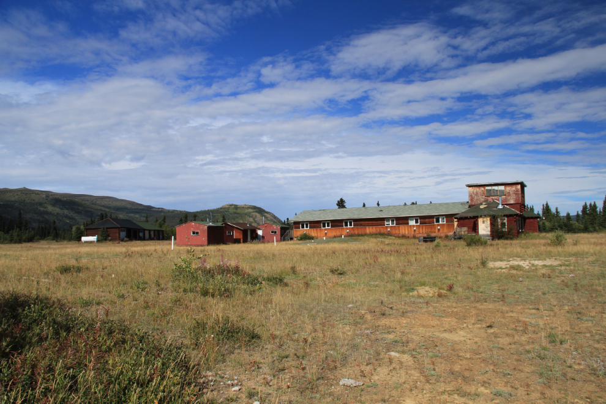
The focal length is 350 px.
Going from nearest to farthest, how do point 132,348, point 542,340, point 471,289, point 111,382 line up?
point 111,382 < point 132,348 < point 542,340 < point 471,289

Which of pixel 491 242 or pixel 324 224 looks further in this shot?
pixel 324 224

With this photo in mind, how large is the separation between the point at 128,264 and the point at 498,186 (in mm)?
43913

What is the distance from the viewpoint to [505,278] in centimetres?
1212

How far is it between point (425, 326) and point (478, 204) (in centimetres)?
4287

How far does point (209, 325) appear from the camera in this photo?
6312 mm

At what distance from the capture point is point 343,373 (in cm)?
491

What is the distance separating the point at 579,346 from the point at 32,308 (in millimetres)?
8836

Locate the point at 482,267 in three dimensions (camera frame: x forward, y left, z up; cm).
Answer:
(1460, -741, -271)

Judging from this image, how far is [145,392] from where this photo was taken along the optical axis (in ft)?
12.2

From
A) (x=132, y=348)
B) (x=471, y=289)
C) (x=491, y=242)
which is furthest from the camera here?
(x=491, y=242)

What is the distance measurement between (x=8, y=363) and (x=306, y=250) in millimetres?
22716

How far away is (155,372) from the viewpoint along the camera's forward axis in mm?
4055

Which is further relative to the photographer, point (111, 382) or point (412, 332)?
point (412, 332)

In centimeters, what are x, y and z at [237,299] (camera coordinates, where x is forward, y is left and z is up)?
(895, 165, -245)

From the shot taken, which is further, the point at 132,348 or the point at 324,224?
the point at 324,224

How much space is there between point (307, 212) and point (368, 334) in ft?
168

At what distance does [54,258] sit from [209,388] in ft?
64.2

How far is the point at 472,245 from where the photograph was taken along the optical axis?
25.8m

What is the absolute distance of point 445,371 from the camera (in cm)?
486

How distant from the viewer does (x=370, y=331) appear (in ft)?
21.8

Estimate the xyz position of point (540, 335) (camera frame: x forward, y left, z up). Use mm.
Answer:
(6148, -4119, -2312)

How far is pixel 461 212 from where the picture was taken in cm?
4550
